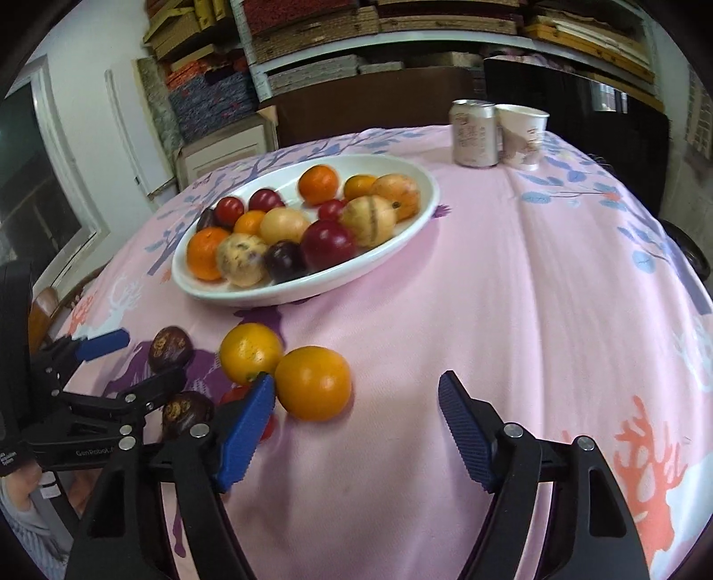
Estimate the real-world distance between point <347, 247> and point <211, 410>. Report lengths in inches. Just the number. 5.0
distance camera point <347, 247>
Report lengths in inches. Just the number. 6.7
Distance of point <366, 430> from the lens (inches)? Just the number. 4.9
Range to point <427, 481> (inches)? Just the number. 3.9
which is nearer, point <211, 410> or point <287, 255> point <211, 410>
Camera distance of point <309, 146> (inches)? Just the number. 19.1
